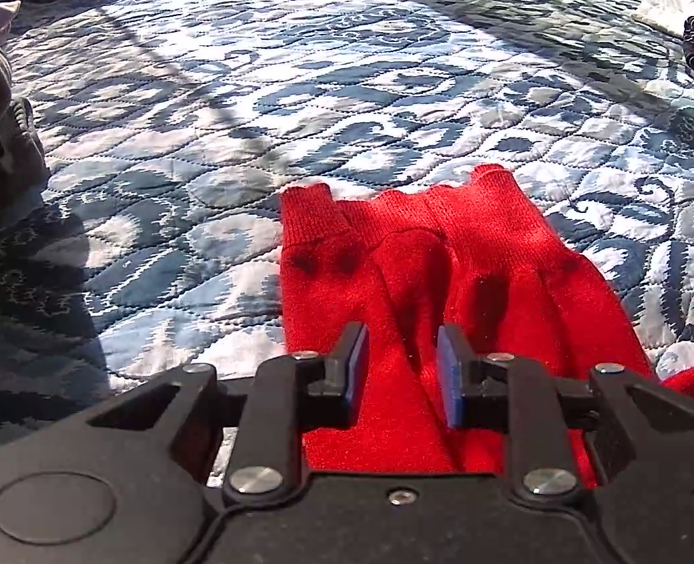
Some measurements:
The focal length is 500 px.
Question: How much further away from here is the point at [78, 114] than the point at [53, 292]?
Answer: around 135 millimeters

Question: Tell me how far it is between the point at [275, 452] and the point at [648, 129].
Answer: around 507 millimeters

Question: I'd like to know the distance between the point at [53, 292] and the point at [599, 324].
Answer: around 317 millimeters

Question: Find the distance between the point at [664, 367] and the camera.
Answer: around 248 millimeters

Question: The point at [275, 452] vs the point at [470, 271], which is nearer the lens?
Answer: the point at [275, 452]

